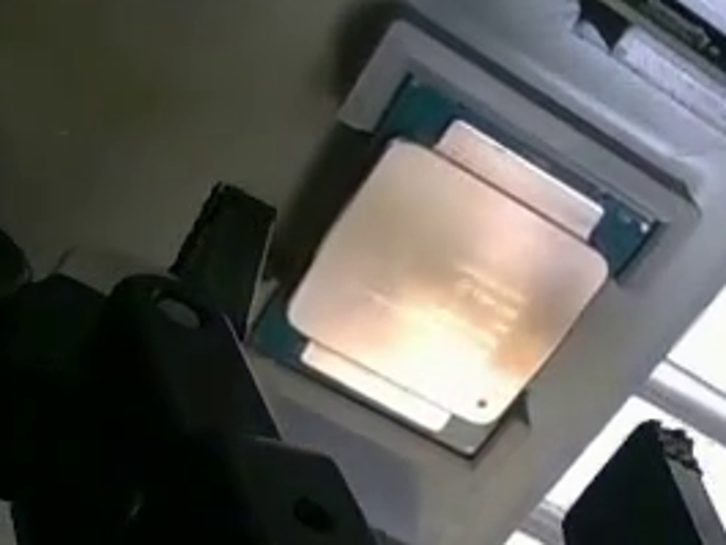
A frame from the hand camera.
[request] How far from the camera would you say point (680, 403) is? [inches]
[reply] 8.2 inches
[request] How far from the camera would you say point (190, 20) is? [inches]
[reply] 6.7 inches
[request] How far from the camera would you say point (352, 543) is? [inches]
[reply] 3.3 inches
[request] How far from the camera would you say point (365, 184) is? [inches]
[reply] 6.6 inches
